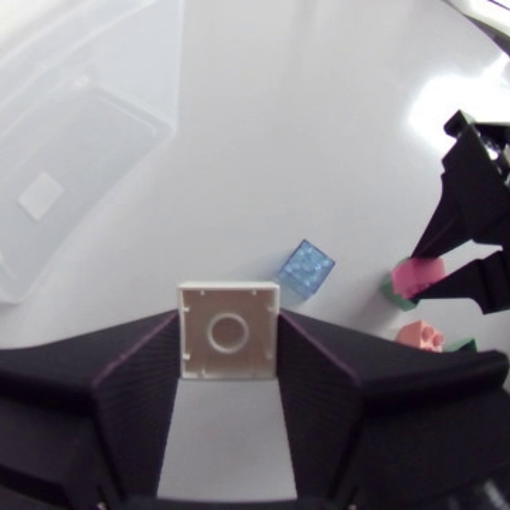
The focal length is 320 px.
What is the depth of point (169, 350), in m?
0.083
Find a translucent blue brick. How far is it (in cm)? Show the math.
Location: (308, 267)
Edges: (292, 288), (320, 251)
Span in the image = sqrt((320 - 292)^2 + (288 - 251)^2) = 46 px
Actual span ≈ 3.5 cm
Depth = focal length * actual span / span in the image = 320 * 3.5 / 46 = 24.3 cm
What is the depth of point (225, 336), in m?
0.096
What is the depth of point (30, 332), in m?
0.221
